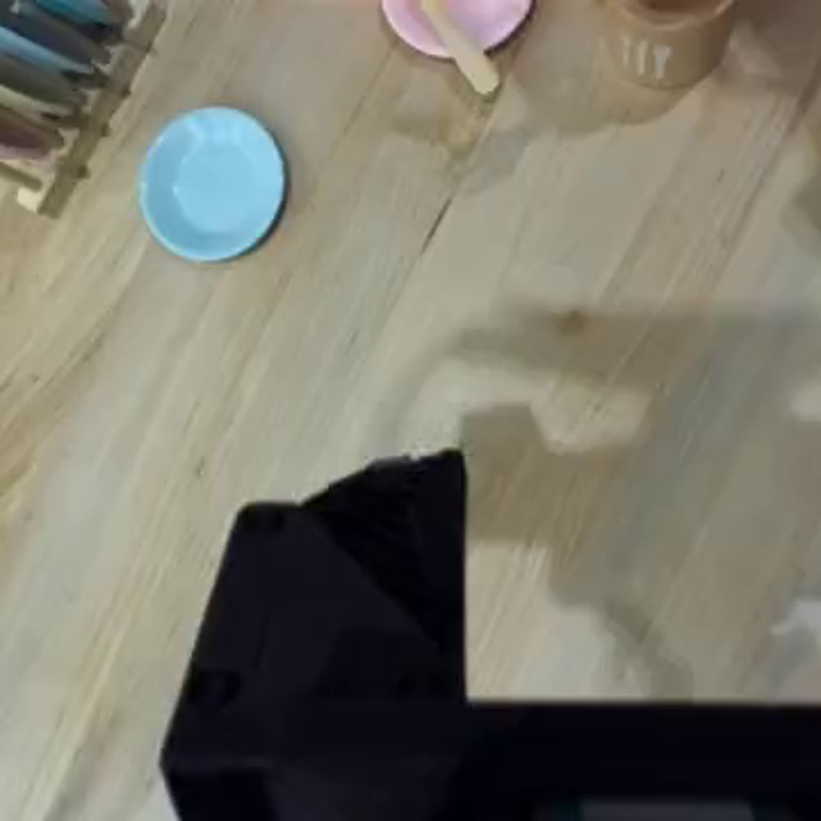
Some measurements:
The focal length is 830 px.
is the light-blue plate at <213, 172> thinner than 50 millimetres across
A. Yes B. No
Answer:
B
